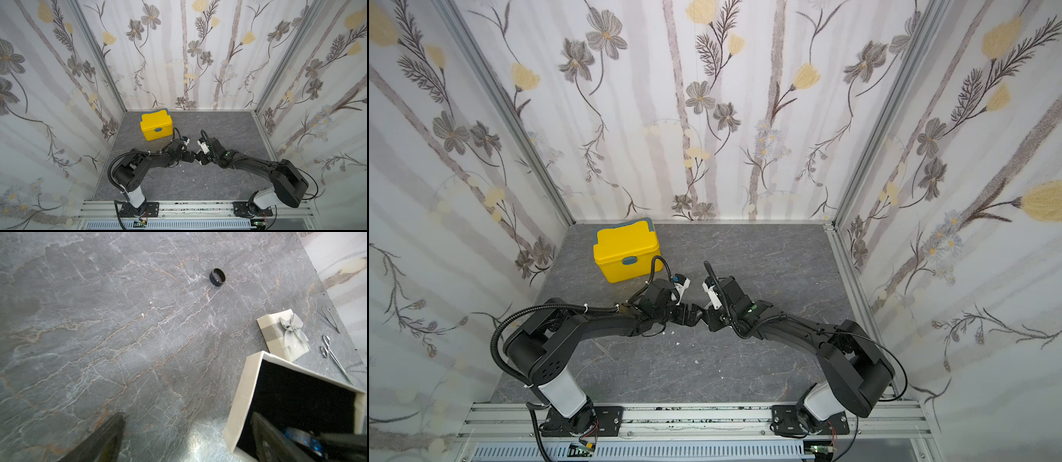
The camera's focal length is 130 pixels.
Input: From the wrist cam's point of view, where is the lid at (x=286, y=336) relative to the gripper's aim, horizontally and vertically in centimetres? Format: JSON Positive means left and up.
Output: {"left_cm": -14.2, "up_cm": 1.7}
